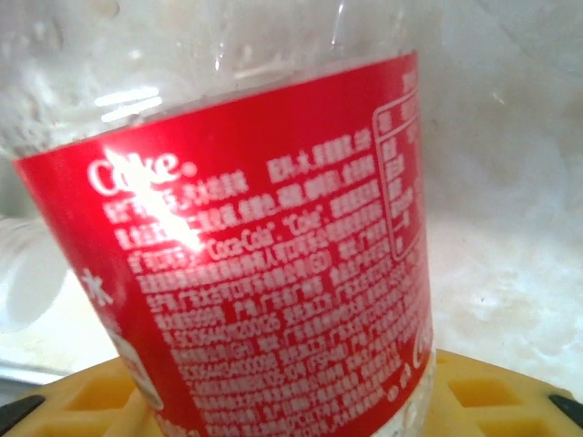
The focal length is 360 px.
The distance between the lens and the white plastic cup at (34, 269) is 12.8 centimeters.
